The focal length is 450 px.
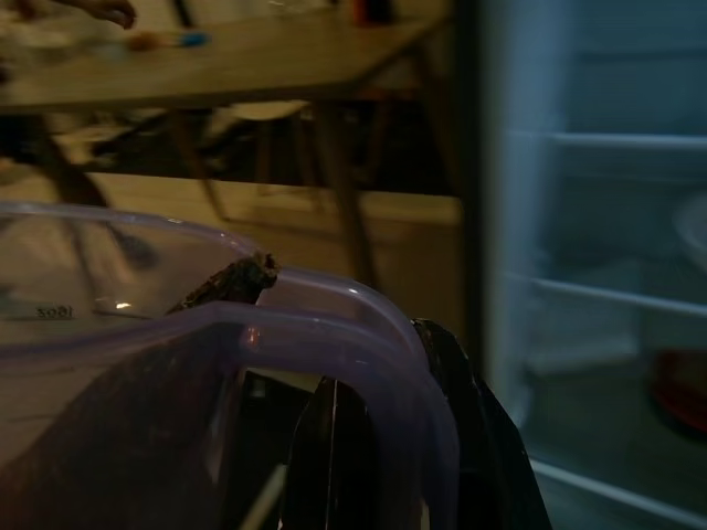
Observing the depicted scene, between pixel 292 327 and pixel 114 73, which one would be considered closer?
pixel 292 327

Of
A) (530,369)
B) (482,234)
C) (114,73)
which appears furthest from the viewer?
(114,73)

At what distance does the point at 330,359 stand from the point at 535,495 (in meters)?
0.035

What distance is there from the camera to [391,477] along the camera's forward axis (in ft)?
0.221

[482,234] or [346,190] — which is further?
[346,190]

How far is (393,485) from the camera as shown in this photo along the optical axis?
6.7cm

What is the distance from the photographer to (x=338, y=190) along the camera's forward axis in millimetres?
800

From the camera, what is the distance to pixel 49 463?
0.282ft

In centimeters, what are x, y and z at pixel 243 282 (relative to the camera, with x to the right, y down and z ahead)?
(-1.9, 0.4, 8.0)

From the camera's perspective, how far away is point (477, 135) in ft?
1.057

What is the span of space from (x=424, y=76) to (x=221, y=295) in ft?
3.179

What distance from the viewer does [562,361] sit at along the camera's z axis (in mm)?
596

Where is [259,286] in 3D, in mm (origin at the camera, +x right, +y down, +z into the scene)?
(-17, 5, 81)

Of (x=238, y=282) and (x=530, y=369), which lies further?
(x=530, y=369)

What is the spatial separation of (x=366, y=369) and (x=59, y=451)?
0.063 m

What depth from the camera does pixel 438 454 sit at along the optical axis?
2.59 inches

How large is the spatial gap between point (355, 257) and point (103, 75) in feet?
2.270

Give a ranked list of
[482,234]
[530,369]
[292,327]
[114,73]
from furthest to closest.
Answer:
1. [114,73]
2. [530,369]
3. [482,234]
4. [292,327]

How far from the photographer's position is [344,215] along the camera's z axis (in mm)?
814

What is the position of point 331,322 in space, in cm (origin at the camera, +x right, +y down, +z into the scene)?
(-0.3, 1.0, 6.9)

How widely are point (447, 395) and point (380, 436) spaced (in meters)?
0.013

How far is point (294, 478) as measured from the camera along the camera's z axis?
0.212 feet

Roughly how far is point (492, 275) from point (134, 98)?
2.402 feet
